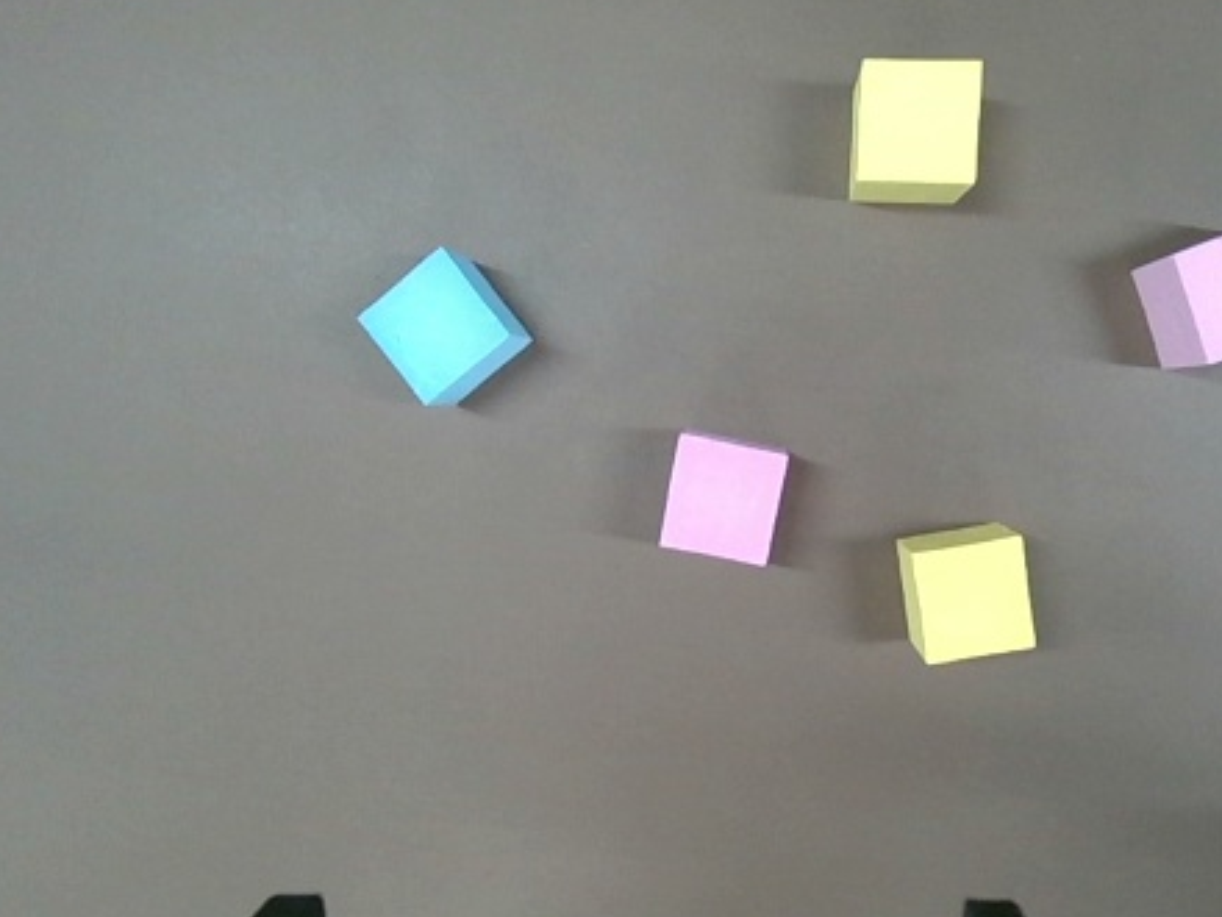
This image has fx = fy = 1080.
From what you can see, is the light blue block at (445, 332) narrow enough to fit between fingers opened to 50 mm?
Answer:
No.
In terms of the image's left and right, which way does the light blue block at (445, 332) go to reach the yellow block at (965, 582)?
Answer:
right
Should the light blue block at (445, 332) go down or up in the frame in order to reach the yellow block at (965, 582)?
Answer:
down
